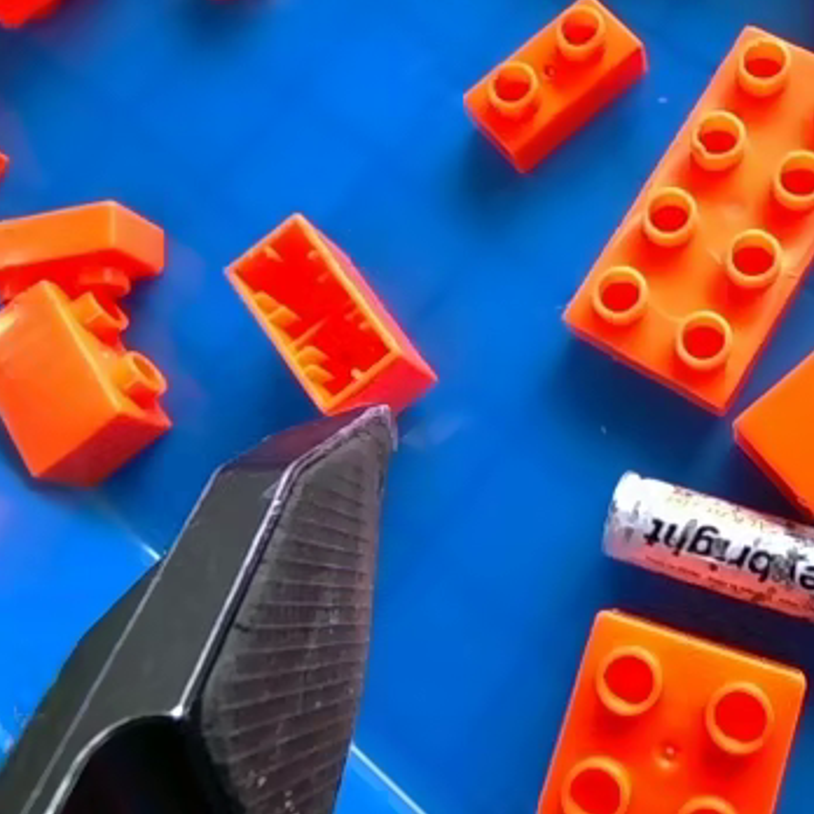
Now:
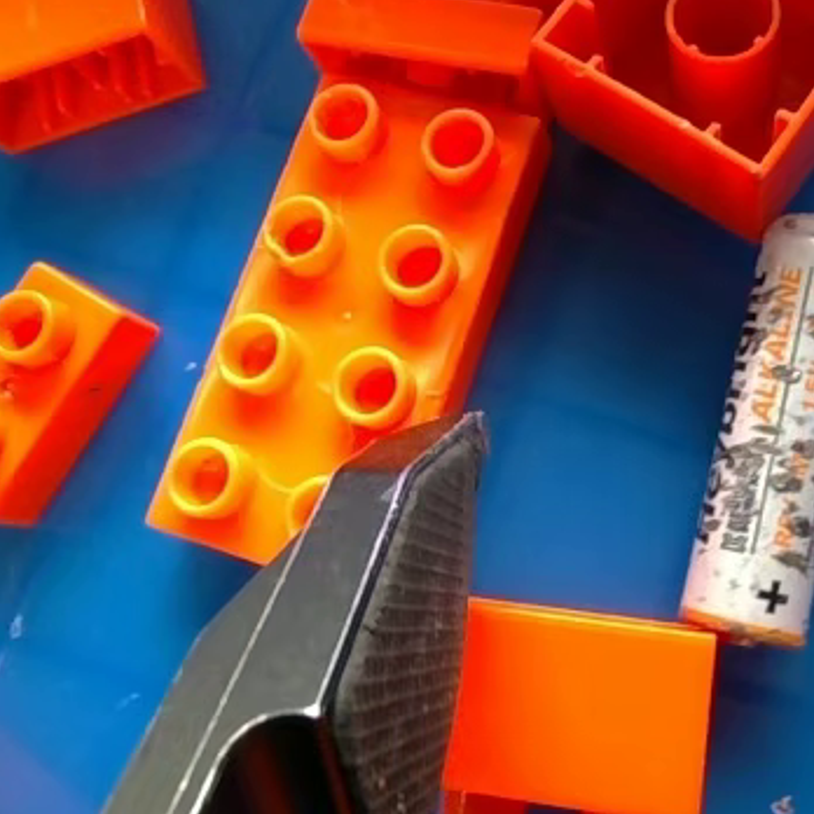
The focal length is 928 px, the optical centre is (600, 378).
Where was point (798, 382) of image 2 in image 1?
out of view
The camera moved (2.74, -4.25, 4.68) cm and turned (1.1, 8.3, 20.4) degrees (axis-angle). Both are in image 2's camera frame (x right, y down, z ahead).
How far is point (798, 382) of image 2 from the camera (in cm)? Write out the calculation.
Match in image 1: out of view, so can't triangulate
Depth: about 10.5 cm
